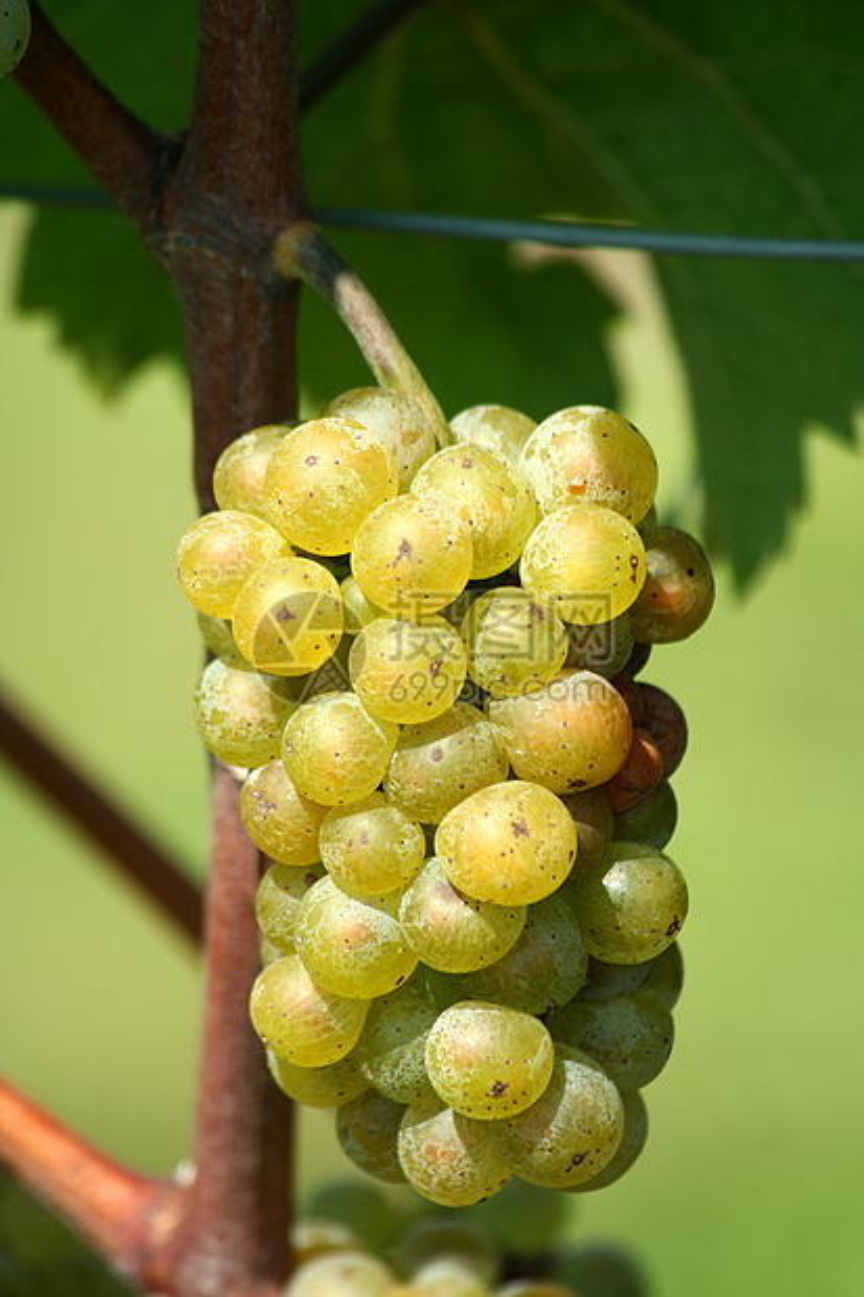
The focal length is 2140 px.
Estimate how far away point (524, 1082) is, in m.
0.268
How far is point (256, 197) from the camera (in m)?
0.296
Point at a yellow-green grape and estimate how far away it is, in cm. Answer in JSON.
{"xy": [565, 733], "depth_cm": 26.4}
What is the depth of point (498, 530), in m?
0.270
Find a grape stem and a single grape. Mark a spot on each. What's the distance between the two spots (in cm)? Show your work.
Grape stem: pixel (356, 314), depth ≈ 28.0 cm
Single grape: pixel (565, 1126), depth ≈ 27.3 cm
Difference across the image ≈ 10.8 cm
Depth difference = 28.0 - 27.3 = 0.7 cm
Total distance = √(difference across the image² + depth difference²) = √(10.8² + 0.7²) = 10.8 cm
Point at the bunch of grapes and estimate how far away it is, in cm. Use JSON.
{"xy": [457, 777], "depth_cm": 26.8}
